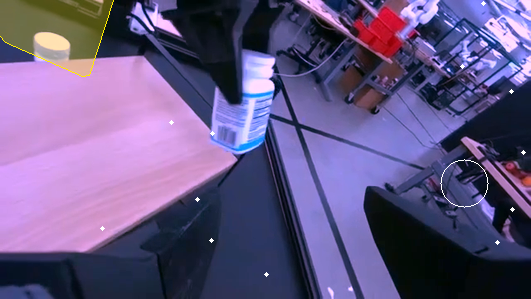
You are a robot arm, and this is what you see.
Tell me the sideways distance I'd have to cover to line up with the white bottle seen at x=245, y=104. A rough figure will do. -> Taken left-right from the claw, the white bottle seen at x=245, y=104 is located 0.03 metres left.
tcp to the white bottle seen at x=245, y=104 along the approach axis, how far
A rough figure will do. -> The fingertips would draw even with the white bottle seen at x=245, y=104 after a forward move of 0.12 metres.
